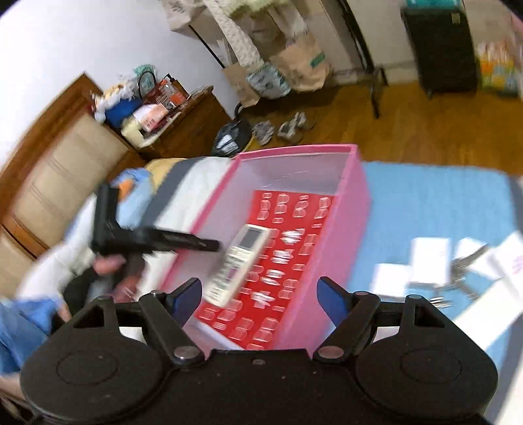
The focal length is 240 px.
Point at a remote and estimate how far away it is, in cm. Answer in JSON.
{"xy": [239, 262], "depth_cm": 37.3}
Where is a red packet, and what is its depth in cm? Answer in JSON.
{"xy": [287, 248], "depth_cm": 35.4}
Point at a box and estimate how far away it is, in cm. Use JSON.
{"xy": [294, 151], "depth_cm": 32.6}
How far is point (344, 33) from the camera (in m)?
1.137
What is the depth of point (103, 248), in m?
0.228
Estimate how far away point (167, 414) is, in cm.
3.6
